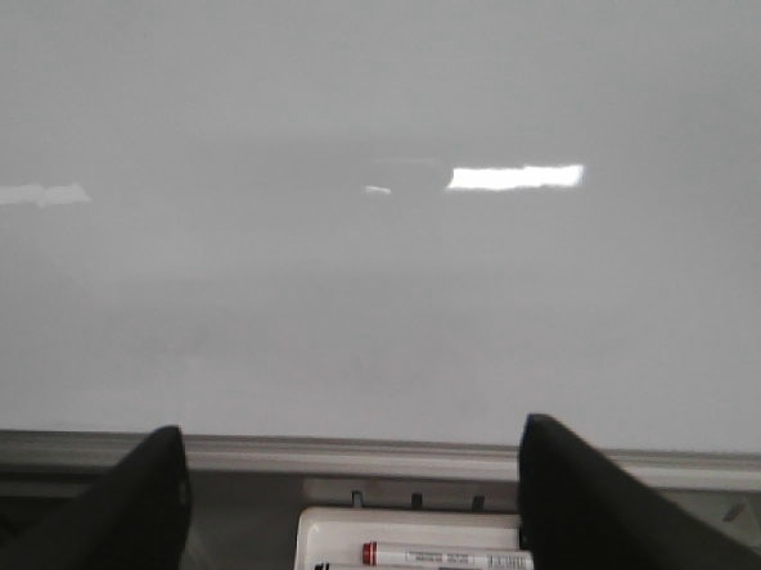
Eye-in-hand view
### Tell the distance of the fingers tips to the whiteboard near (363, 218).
Close to 17.6 centimetres.

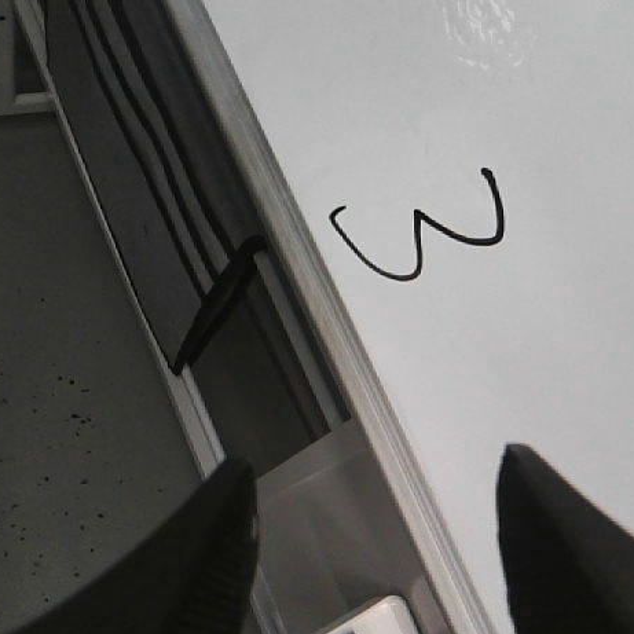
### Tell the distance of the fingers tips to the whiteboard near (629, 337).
Close to 19.4 centimetres.

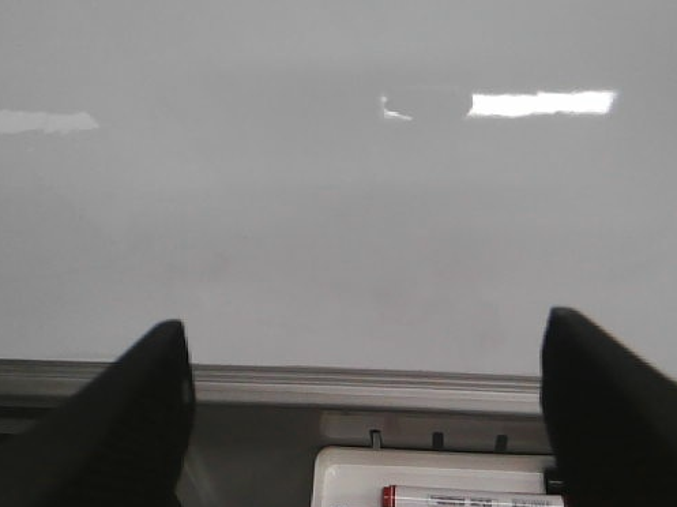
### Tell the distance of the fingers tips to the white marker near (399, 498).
Close to 35.0 centimetres.

